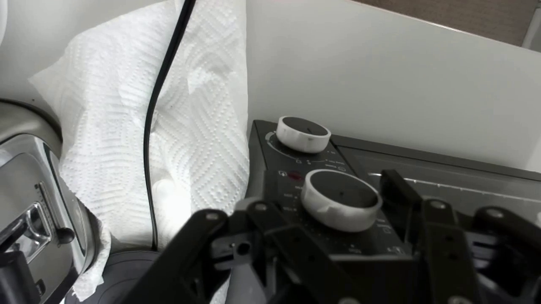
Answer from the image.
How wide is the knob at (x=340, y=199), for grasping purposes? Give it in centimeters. 3.9
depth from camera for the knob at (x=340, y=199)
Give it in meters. 0.156
